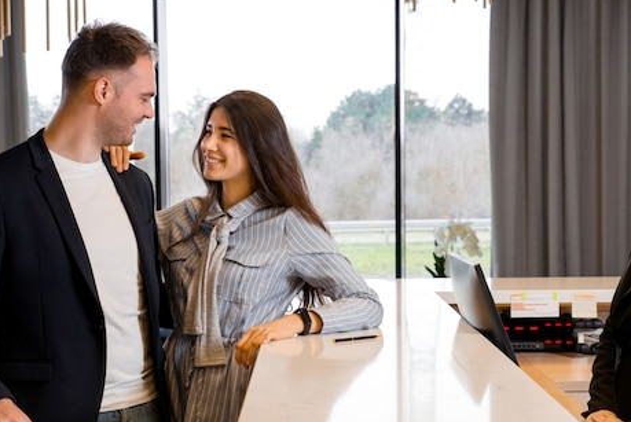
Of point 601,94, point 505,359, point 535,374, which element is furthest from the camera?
point 601,94

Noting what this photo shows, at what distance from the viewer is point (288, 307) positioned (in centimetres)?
225

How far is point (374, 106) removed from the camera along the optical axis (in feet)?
22.8

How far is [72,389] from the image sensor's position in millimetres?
1855

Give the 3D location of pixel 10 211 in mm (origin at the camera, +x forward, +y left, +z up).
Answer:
(1840, 557, 0)

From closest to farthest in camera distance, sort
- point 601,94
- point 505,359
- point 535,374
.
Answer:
point 505,359 < point 535,374 < point 601,94

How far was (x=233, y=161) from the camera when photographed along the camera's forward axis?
7.20ft

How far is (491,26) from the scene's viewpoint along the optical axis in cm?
663

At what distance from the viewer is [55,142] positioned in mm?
1984

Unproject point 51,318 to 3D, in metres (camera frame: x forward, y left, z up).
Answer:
(1.86, 0.49, -0.20)

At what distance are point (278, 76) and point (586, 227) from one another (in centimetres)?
234

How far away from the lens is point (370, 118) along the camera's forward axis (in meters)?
6.95

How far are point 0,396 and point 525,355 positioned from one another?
2304 millimetres

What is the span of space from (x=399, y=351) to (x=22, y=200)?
788 mm

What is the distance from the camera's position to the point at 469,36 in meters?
6.73

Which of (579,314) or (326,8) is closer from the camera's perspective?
(579,314)

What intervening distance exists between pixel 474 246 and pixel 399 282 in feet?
6.73

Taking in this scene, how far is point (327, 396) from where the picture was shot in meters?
1.61

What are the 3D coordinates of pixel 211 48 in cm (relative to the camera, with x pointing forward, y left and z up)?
(698, 72, 112)

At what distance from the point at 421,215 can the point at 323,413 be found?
5.48 metres

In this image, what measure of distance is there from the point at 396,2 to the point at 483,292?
489 cm

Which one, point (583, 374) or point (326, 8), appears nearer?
point (583, 374)

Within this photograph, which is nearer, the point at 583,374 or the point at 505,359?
the point at 505,359
